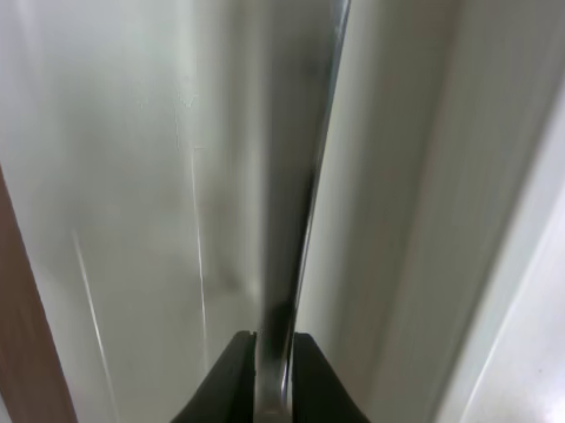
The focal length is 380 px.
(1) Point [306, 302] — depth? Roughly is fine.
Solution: Depth: 15 centimeters.
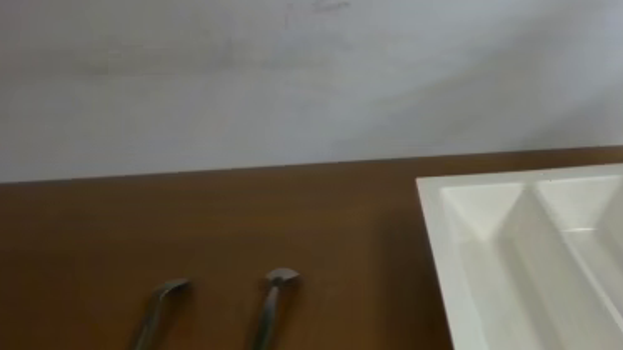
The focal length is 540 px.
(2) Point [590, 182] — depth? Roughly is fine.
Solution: Depth: 42 centimeters.
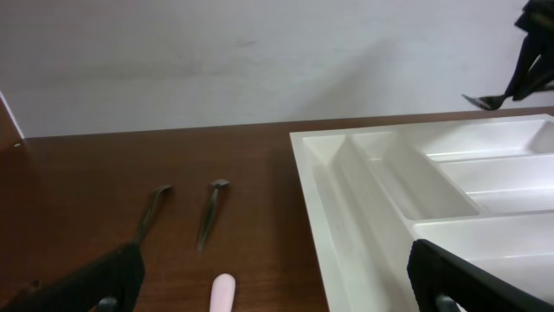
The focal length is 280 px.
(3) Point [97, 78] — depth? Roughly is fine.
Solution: Depth: 57 centimeters.
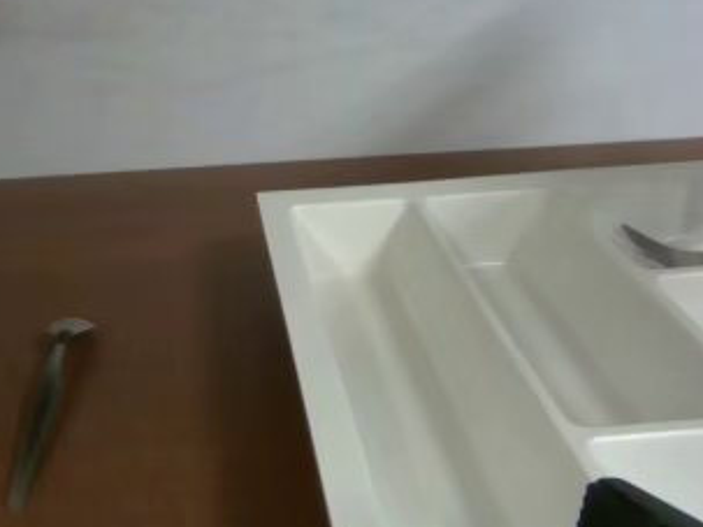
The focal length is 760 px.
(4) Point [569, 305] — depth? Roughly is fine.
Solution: Depth: 45 centimeters.
